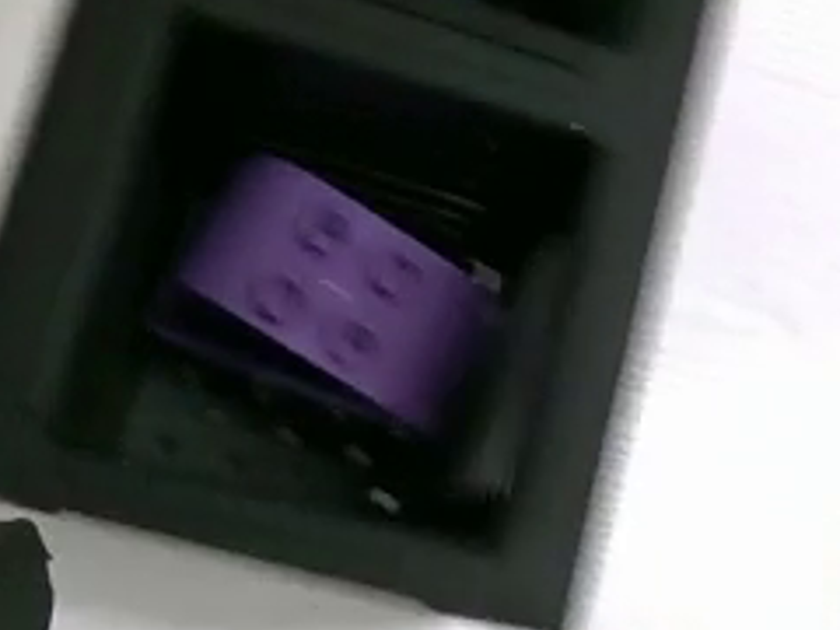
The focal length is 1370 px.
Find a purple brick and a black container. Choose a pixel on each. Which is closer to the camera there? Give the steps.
Purple brick: at (383, 320), depth: about 27.3 cm
Black container: at (505, 110), depth: about 23.6 cm
Depths: 23.6 < 27.3
Closer to the camera: black container
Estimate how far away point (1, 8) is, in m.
0.22
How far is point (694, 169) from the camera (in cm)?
38.1
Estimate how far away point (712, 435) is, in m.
0.37
